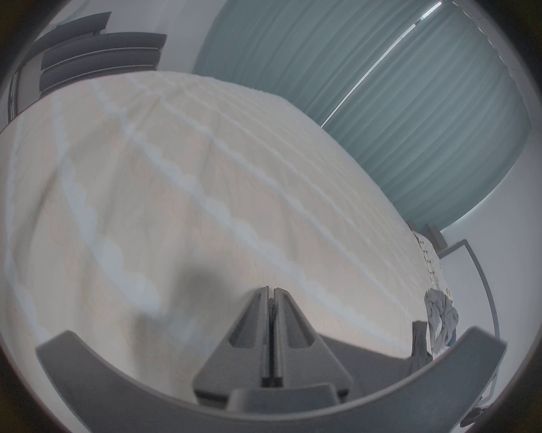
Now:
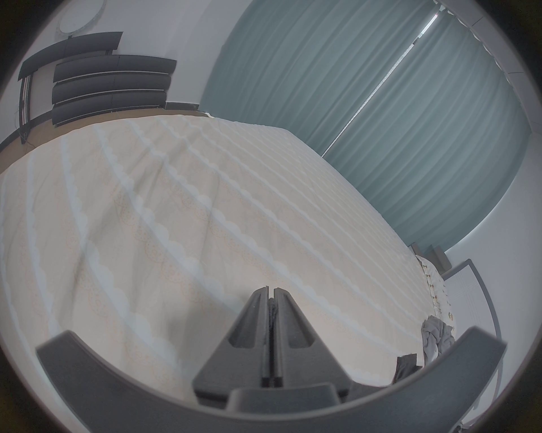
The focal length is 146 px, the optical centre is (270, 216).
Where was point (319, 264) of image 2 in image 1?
[332, 207]
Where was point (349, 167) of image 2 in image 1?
[349, 138]
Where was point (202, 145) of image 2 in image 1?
[201, 93]
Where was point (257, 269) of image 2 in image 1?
[269, 198]
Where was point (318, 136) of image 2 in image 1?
[317, 106]
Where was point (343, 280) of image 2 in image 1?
[356, 229]
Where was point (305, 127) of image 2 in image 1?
[303, 97]
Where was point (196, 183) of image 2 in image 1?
[196, 117]
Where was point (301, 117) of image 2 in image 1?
[298, 87]
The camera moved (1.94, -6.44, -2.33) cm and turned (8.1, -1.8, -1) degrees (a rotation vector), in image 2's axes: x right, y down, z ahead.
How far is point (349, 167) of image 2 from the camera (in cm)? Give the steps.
Same point in image 1: (349, 138)
Lens distortion: too large to triangulate
Depth by eye ~ 115.5 cm
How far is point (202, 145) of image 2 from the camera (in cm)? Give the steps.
Same point in image 1: (201, 93)
Lens distortion: too large to triangulate
Depth by eye ~ 28.6 cm
